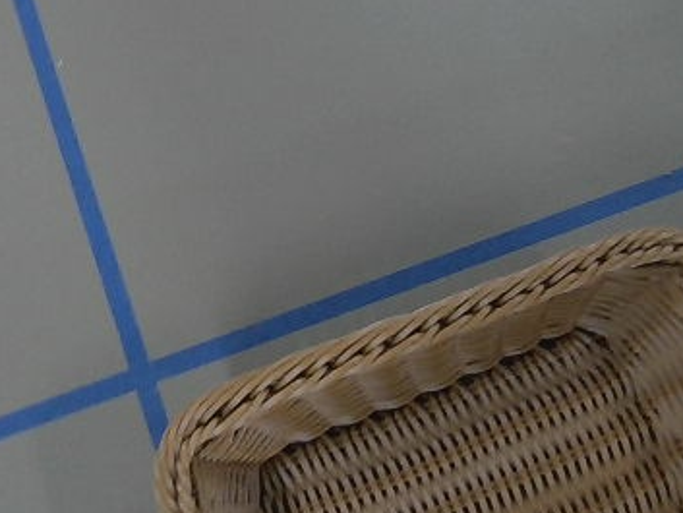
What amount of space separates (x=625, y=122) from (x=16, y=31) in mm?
307

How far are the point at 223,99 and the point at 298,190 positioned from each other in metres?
0.059

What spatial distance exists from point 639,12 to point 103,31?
0.271 metres

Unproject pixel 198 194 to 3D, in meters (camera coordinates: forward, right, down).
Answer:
(0.431, -0.069, -0.030)

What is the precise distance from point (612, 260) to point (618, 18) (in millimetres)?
154

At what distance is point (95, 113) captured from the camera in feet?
1.417

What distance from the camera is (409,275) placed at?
1.429 ft

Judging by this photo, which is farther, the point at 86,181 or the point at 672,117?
the point at 672,117

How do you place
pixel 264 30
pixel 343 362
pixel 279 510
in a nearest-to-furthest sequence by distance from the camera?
pixel 343 362 < pixel 279 510 < pixel 264 30

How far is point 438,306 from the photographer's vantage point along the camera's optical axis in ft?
1.212

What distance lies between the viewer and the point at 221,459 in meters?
0.377

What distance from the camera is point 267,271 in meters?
0.430

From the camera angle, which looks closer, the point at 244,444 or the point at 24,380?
the point at 244,444

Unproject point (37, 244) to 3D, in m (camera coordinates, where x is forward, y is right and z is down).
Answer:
(0.421, -0.146, -0.005)

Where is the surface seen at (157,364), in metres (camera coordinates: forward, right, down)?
(0.419, -0.086, 0.051)

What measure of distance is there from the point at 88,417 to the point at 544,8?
0.301 m

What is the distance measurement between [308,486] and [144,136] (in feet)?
0.596

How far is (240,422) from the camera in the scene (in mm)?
362

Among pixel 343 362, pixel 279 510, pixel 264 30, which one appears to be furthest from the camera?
pixel 264 30

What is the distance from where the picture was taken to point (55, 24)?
0.436 meters

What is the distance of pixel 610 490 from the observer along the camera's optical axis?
0.418m

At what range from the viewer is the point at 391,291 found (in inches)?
17.08

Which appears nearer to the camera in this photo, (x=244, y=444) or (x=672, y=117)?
(x=244, y=444)
